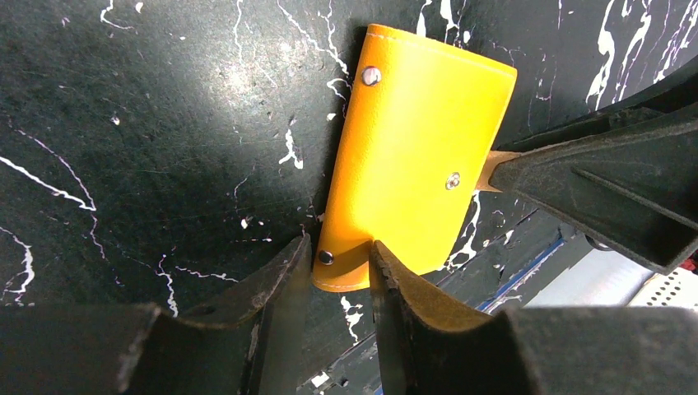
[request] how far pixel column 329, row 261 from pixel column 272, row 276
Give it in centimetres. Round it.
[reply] 6
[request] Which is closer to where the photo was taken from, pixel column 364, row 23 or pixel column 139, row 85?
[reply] pixel column 139, row 85
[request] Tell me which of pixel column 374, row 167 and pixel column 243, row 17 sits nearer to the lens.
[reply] pixel column 243, row 17
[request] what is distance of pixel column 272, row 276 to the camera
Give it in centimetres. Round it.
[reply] 10
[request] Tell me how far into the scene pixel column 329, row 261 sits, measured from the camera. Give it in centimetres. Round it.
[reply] 15
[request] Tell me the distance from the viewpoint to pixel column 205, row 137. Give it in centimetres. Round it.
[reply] 11
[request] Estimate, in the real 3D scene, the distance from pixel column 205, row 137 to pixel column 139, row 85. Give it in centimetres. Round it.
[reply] 2
